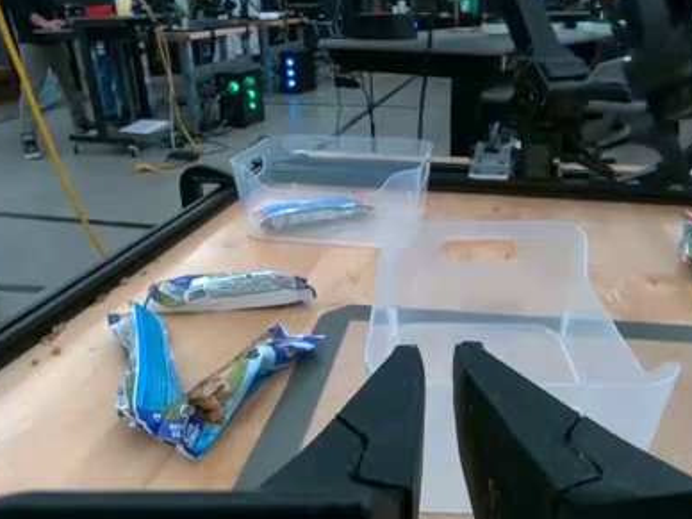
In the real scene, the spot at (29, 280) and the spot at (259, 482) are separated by 261 cm, point to point.
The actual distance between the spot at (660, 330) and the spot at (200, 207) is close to 49 cm.
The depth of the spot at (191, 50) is 432 cm.
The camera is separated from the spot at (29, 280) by 256 cm.
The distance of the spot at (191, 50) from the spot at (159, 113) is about 61 cm.
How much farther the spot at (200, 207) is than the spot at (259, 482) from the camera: 37 cm.
